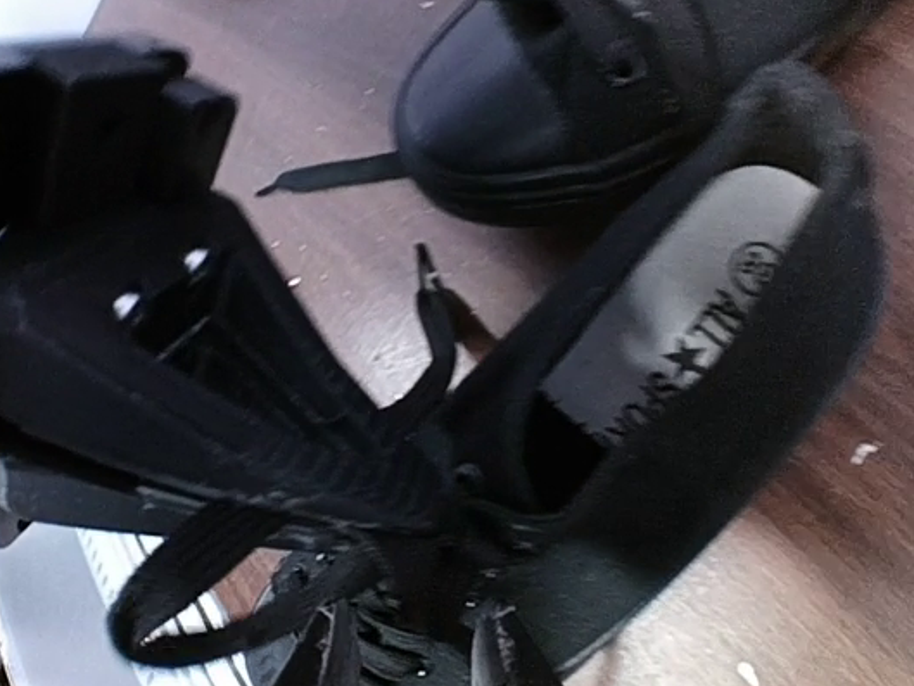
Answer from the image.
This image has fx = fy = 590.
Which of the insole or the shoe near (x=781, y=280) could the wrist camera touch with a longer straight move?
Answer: the insole
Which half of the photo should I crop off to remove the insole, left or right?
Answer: right
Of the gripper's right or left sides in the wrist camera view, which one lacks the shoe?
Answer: left
